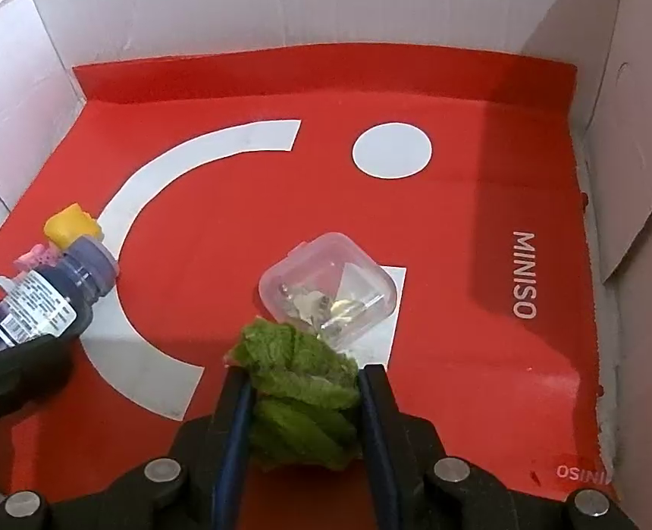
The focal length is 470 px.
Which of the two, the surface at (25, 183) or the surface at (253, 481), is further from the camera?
The surface at (25, 183) is deeper.
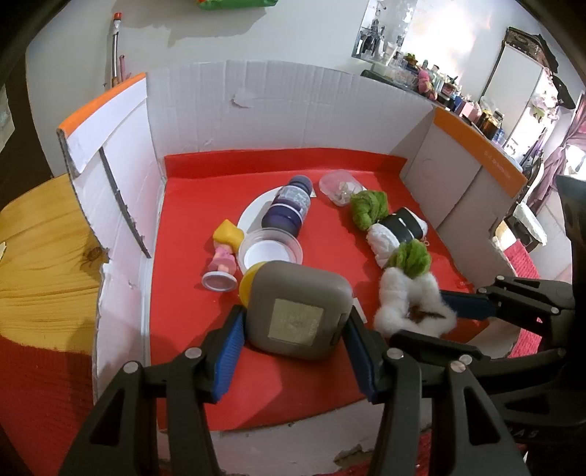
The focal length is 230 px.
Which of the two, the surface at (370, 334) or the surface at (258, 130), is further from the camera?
The surface at (258, 130) is deeper.
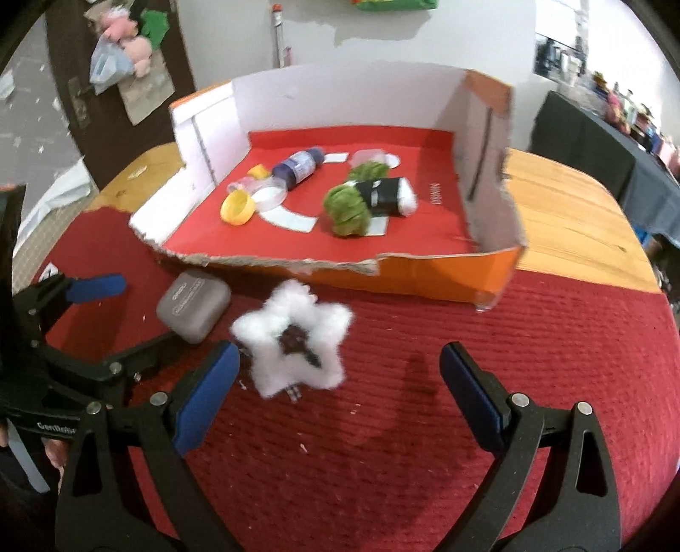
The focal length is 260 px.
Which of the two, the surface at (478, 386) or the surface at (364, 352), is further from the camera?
The surface at (364, 352) is deeper.
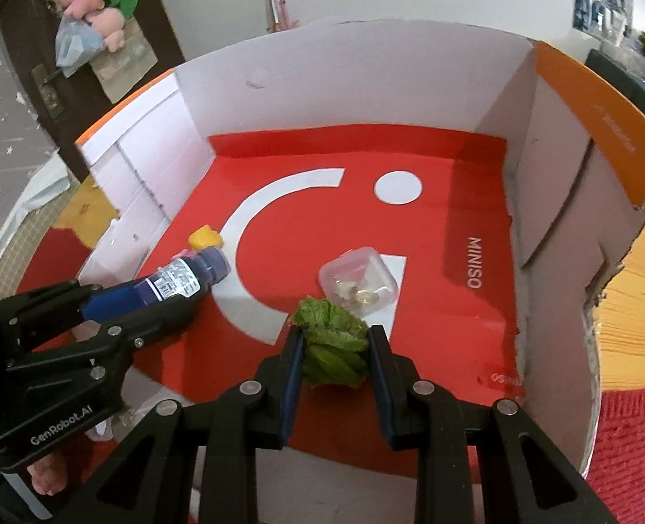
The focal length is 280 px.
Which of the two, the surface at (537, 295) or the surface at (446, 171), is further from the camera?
The surface at (446, 171) is deeper.
